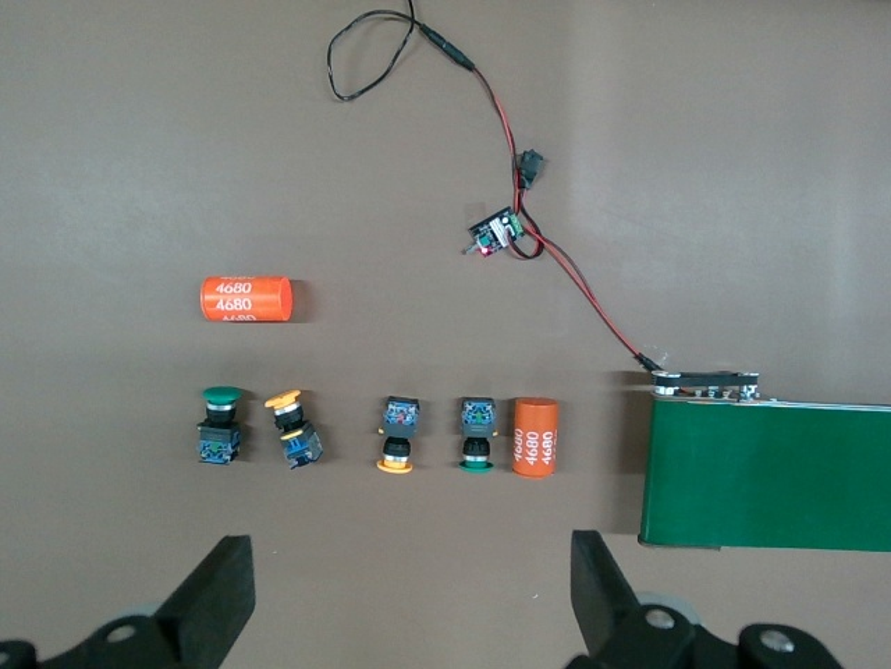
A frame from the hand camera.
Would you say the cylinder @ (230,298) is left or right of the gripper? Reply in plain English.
Easy: left.
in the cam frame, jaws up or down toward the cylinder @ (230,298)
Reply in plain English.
Move the hand up.
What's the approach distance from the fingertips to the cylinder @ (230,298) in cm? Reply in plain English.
38.6 cm.
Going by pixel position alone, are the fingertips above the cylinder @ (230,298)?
No.
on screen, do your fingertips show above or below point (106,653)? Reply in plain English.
The fingertips appear above point (106,653) in the image.
